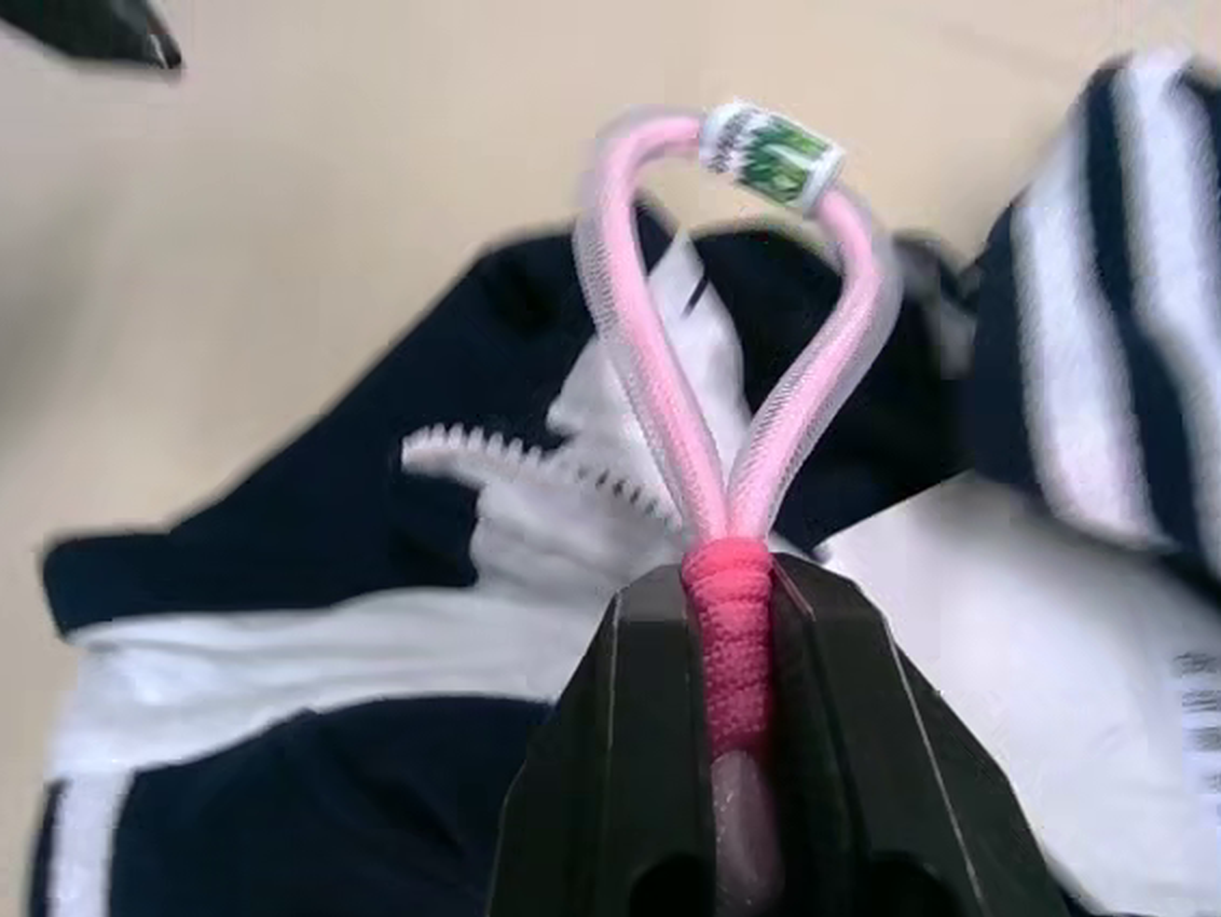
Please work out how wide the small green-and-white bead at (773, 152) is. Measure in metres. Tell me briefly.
The breadth of the small green-and-white bead at (773, 152) is about 0.010 m.
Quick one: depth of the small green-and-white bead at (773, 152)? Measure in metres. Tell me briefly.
The distance between the lens and the small green-and-white bead at (773, 152) is 0.109 m.
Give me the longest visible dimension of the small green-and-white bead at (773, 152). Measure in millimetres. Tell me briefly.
The estimate for the length of the small green-and-white bead at (773, 152) is 19 mm.
